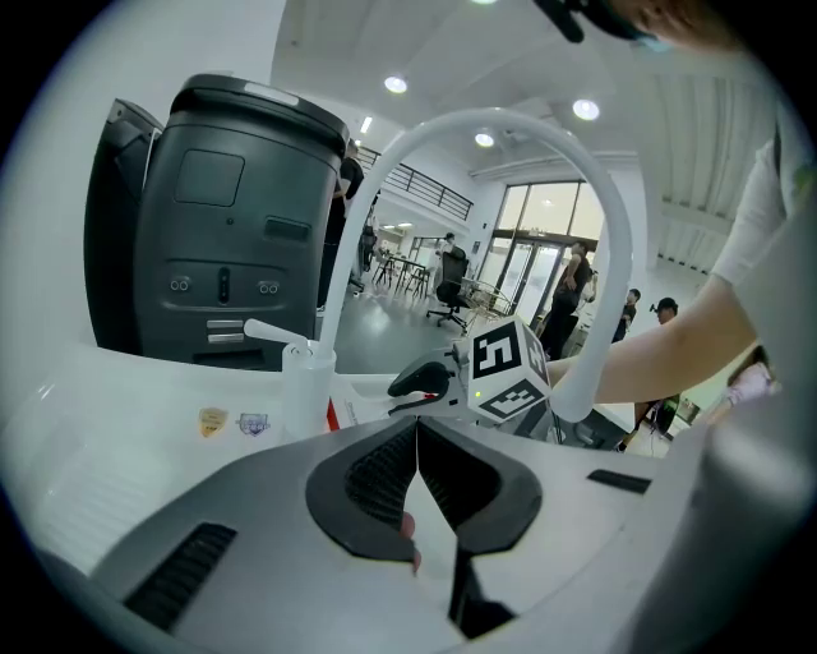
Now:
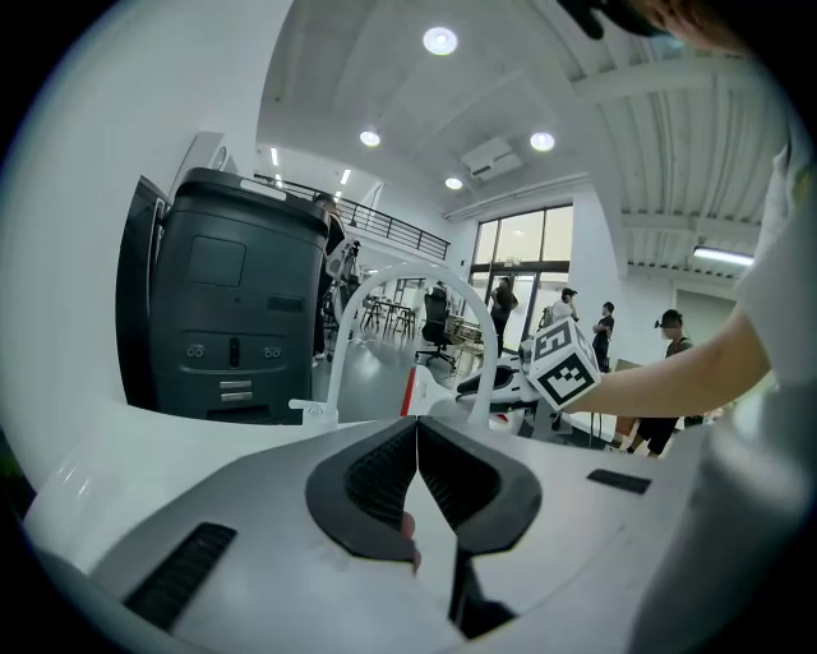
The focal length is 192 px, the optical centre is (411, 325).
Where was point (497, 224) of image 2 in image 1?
[526, 189]
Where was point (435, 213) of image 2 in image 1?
[461, 170]
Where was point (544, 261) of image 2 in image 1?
[571, 236]
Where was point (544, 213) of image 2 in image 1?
[578, 186]
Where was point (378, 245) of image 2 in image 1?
[397, 198]
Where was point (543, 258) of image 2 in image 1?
[570, 233]
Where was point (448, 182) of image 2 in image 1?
[478, 137]
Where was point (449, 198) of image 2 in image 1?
[478, 156]
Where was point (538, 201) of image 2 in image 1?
[573, 171]
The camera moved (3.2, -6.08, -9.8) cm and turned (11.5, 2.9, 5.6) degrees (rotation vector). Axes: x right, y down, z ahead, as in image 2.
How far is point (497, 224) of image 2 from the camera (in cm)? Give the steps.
Match in image 1: (526, 189)
Lens distortion: too large to triangulate
Estimated depth ~ 564.2 cm
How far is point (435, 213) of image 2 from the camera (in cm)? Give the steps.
Match in image 1: (461, 170)
Lens distortion: too large to triangulate
Estimated depth ~ 620.8 cm
